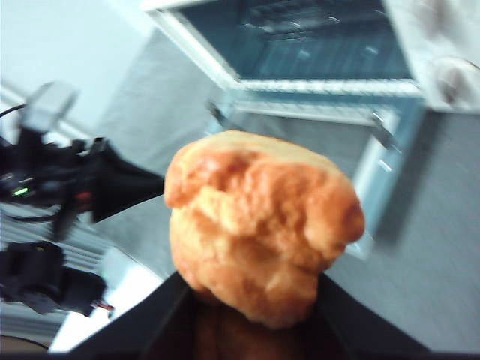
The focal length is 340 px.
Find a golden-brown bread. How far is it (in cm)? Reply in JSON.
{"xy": [259, 220], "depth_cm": 7.7}
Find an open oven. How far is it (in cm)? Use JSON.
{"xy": [315, 45], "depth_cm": 47.9}
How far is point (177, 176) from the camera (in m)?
0.086
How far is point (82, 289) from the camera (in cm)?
50.9
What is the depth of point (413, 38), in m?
0.260
